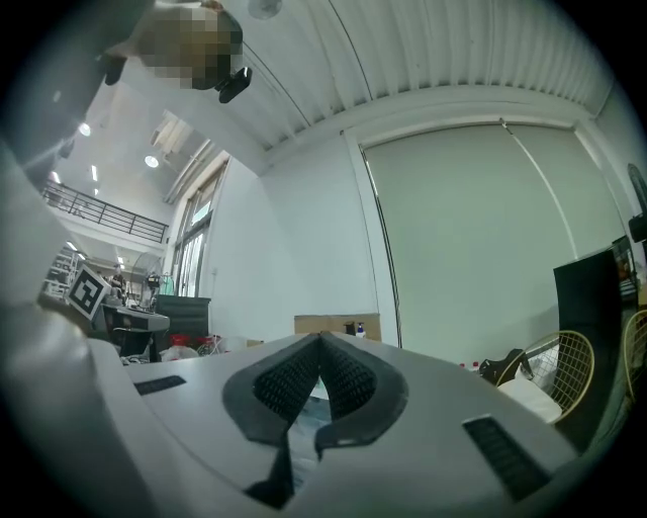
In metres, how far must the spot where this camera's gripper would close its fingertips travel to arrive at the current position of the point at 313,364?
0.03

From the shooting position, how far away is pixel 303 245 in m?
1.23

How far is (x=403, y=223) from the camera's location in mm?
1084

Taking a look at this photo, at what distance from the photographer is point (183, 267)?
3.21 metres

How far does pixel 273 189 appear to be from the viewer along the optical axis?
1.61 meters

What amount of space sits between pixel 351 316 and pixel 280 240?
2.918ft

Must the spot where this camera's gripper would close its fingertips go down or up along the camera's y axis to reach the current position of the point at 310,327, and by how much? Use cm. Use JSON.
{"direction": "down", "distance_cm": 45.6}

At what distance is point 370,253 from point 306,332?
70.6cm

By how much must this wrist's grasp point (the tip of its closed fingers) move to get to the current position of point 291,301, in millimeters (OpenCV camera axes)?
(-217, 315, 1047)

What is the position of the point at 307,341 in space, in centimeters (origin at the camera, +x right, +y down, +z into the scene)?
(-0.8, 5.9, 9.5)

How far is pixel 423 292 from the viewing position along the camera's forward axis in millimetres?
912

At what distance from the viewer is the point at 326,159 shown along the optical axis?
4.519ft

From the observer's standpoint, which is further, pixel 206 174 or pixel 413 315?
pixel 206 174

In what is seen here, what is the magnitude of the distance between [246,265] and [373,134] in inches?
75.79

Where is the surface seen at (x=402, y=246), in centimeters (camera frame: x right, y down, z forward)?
(61.1, -6.3, 105.0)

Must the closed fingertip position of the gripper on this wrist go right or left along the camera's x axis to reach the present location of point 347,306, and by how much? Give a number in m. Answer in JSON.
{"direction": "right", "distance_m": 0.182}

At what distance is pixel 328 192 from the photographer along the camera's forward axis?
1257 millimetres

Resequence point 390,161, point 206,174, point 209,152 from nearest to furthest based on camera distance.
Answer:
point 390,161
point 209,152
point 206,174

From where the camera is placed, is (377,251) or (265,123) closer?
(377,251)

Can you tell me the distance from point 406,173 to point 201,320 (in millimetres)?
2270

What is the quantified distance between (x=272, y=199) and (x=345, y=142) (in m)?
0.97

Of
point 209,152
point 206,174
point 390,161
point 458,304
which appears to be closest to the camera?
point 458,304

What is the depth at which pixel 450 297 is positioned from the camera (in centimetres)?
82.1

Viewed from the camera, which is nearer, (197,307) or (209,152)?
(197,307)

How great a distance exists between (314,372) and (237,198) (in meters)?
2.40

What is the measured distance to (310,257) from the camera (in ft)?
3.86

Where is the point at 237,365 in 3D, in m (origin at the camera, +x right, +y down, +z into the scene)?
(-0.042, 0.055, 0.061)
